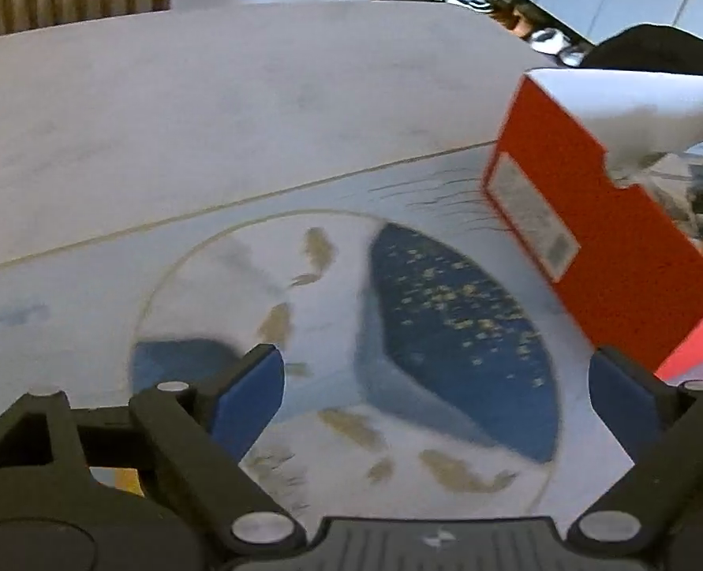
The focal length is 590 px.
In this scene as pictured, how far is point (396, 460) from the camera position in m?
0.300

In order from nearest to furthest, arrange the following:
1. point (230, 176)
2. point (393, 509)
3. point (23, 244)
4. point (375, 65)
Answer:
point (393, 509), point (23, 244), point (230, 176), point (375, 65)

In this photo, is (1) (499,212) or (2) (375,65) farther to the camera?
(2) (375,65)

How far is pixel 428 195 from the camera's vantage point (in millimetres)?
445

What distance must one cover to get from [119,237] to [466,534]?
349 mm

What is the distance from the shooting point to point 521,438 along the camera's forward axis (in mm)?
319

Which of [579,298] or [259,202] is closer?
[579,298]

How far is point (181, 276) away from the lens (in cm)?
35.4

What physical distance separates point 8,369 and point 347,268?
22.0 centimetres

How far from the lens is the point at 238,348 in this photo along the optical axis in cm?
33.0

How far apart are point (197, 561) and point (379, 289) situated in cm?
31.8

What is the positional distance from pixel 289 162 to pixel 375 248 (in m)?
0.100

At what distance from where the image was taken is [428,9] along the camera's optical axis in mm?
682

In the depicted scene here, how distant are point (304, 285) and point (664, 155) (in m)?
0.388

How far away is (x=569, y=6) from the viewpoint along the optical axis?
219.4 cm

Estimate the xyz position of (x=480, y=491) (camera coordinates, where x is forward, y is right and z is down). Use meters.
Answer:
(0.295, 0.064, 0.110)

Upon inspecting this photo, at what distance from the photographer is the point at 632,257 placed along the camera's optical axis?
0.323m

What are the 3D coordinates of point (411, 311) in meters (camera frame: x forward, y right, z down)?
(0.367, 0.037, 0.016)

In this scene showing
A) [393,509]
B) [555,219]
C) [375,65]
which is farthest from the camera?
[375,65]

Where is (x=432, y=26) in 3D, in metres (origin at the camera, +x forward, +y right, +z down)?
(0.647, 0.091, -0.305)

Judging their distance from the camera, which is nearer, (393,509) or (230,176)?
(393,509)

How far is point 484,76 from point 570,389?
1.240 ft

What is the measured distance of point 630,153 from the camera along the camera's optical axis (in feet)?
1.633
